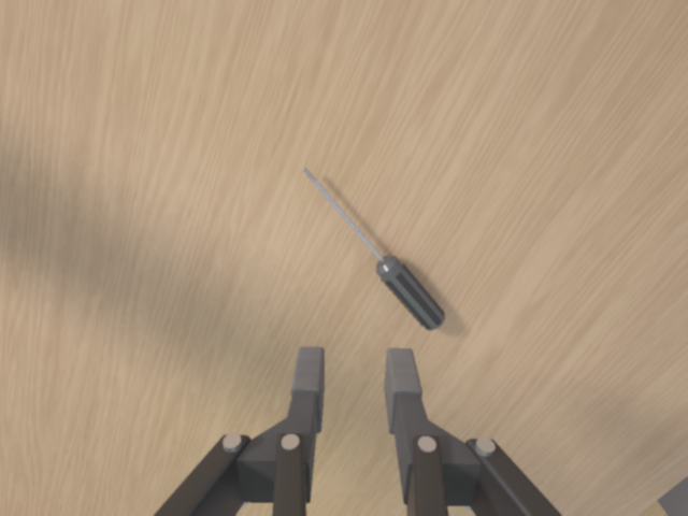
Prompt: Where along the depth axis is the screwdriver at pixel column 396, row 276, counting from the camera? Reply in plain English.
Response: It's about 24.9 cm away.

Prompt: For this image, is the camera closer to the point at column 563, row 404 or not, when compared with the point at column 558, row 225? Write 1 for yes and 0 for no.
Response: 0

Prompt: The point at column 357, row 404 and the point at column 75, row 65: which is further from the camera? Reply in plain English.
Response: I think the point at column 357, row 404.

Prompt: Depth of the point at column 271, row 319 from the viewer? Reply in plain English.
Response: Somewhere near 28.5 cm.

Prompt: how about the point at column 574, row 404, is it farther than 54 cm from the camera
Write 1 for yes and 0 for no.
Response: 0

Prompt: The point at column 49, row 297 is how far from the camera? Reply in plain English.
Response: Roughly 27.6 cm.

